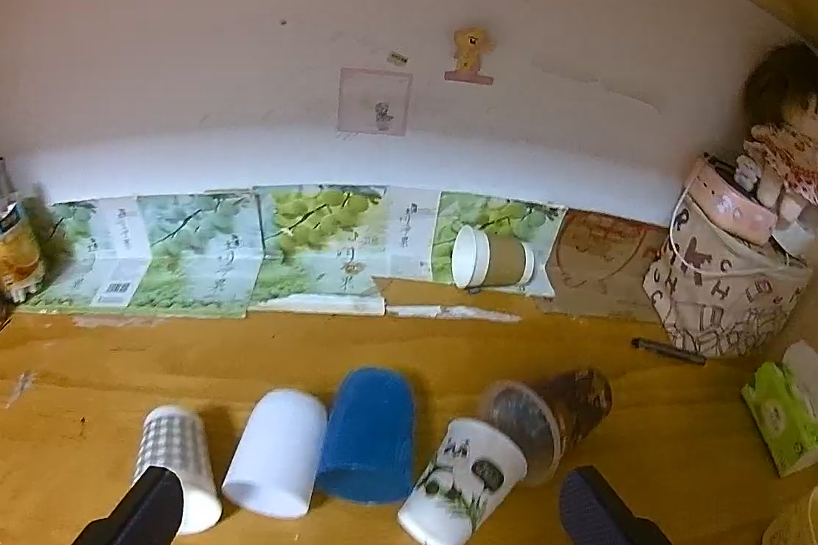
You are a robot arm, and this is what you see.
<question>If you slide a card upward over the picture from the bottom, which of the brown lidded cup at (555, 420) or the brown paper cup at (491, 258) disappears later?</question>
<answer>the brown paper cup</answer>
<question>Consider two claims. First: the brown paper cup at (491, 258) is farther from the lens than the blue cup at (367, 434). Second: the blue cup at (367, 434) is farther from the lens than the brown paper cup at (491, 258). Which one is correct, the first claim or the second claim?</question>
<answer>the first claim</answer>
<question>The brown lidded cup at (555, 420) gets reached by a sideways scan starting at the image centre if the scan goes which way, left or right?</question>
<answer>right</answer>
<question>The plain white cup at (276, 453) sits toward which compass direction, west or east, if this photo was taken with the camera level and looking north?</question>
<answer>west</answer>
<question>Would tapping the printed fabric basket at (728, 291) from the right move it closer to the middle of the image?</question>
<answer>yes</answer>
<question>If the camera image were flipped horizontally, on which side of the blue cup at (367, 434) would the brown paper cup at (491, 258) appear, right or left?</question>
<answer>left</answer>
